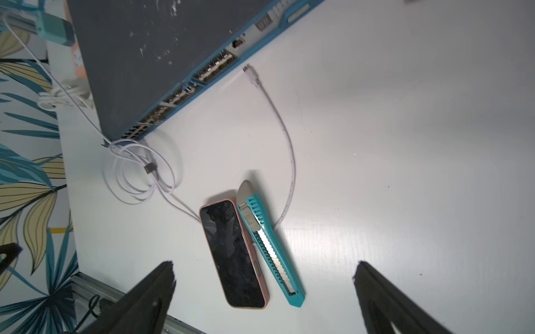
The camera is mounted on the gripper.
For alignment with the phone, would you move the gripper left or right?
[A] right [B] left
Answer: [B] left
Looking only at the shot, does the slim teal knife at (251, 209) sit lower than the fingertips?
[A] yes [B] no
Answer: [B] no
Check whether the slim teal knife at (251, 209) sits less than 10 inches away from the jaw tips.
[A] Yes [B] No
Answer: [A] Yes
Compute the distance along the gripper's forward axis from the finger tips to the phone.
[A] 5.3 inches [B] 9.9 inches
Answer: [A] 5.3 inches
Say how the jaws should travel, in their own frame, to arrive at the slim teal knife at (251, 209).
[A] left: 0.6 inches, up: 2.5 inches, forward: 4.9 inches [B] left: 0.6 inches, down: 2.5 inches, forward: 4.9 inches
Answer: [B] left: 0.6 inches, down: 2.5 inches, forward: 4.9 inches
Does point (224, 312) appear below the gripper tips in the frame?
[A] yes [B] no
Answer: [A] yes
